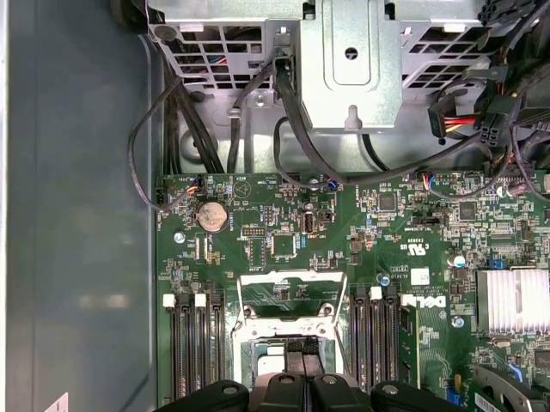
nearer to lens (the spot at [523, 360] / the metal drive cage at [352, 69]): The metal drive cage at [352, 69]
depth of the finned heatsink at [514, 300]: 9.0 in
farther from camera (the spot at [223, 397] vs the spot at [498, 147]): The spot at [498, 147]
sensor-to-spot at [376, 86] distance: 6.3 in
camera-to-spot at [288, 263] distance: 9.4 in
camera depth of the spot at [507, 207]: 9.6 in
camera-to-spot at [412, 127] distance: 10.1 in
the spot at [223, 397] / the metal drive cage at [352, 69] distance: 5.7 in
